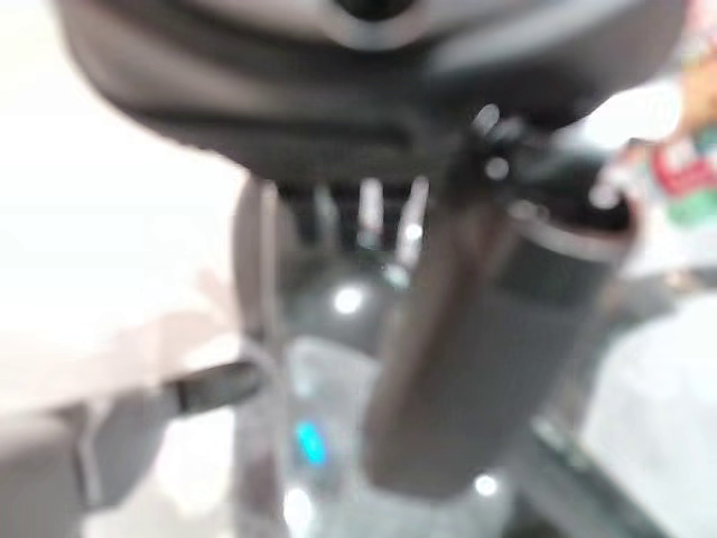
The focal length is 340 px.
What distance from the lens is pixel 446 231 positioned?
59 millimetres

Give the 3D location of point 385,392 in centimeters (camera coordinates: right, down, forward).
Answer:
(0.3, 2.6, 8.0)

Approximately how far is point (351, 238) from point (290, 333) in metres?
0.079

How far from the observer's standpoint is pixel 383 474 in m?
0.091

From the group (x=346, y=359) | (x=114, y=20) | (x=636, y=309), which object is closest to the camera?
(x=114, y=20)

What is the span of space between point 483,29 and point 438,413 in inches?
2.52

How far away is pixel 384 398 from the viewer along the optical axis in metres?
0.081

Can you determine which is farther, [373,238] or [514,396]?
[373,238]

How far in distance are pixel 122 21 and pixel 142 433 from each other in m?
0.197

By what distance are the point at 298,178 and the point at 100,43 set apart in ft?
0.146

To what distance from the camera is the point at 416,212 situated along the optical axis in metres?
0.149

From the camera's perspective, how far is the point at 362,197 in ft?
0.433

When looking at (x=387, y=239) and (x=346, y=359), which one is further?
(x=346, y=359)

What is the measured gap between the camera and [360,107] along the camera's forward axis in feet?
0.149

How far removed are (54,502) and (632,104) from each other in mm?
196

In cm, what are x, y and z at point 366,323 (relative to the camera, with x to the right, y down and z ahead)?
(-0.5, 2.5, 20.1)

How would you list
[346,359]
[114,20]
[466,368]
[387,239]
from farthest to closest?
1. [346,359]
2. [387,239]
3. [466,368]
4. [114,20]

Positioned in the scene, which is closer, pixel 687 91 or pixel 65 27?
pixel 65 27

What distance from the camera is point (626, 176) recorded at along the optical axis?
37.6 centimetres

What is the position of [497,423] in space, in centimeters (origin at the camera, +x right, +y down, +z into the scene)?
(2.4, 2.8, 6.6)

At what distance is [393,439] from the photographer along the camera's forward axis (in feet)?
0.271

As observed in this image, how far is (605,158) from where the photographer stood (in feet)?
0.163

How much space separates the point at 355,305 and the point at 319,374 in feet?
0.169
